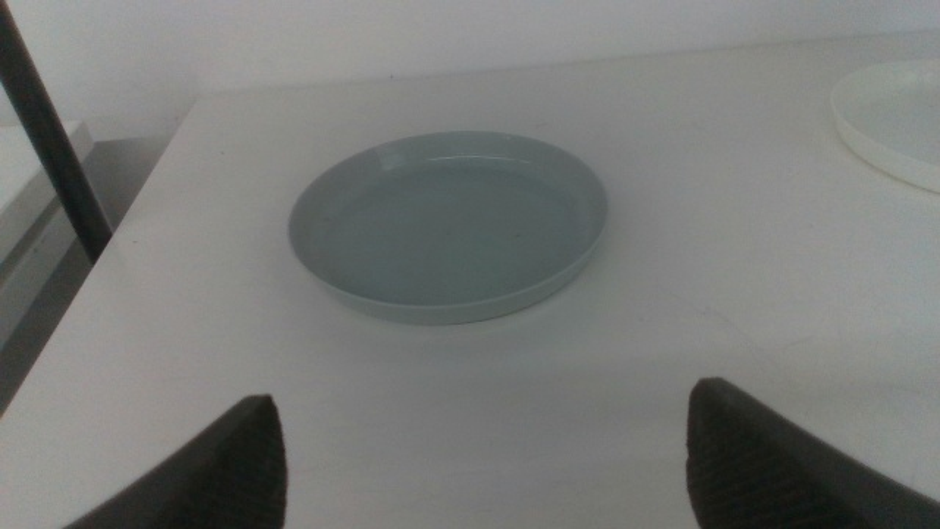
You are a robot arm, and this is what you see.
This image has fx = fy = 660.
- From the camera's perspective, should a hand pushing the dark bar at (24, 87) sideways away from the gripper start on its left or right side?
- right
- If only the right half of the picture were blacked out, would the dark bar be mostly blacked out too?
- no
